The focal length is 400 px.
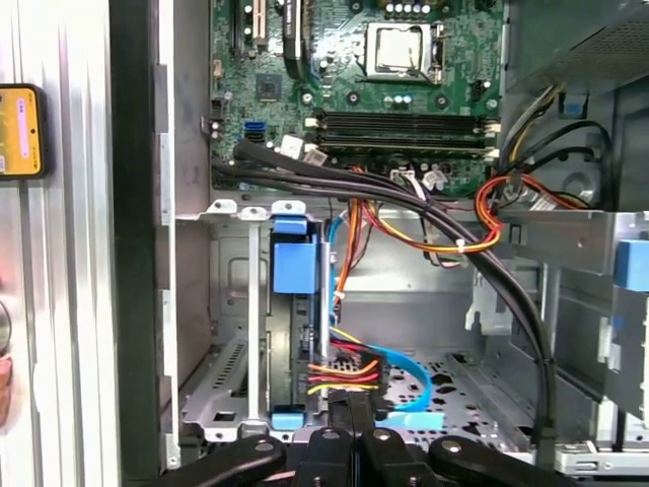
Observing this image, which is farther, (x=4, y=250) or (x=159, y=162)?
(x=4, y=250)

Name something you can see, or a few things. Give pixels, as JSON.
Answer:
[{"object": "blue flat cable", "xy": [426, 387]}]

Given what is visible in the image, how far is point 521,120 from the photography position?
335 mm

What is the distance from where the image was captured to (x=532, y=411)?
27.4 cm

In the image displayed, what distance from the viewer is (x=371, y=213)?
0.29 meters

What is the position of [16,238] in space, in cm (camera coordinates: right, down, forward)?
(-28.0, -0.9, 36.0)

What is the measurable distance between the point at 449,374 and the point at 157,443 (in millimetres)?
234

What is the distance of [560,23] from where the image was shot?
27.0cm

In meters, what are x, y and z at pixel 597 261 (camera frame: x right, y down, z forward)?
(0.149, 0.007, 0.217)

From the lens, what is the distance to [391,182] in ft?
0.95

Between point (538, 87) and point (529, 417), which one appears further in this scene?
point (538, 87)

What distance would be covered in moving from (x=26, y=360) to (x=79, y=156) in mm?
197

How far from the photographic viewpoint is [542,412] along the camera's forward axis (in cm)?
23.5

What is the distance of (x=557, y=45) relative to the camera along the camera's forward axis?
0.892 ft

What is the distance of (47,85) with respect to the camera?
1.143 ft

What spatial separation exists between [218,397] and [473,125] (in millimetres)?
286

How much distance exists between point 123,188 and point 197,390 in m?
0.14

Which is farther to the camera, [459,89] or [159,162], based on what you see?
[459,89]
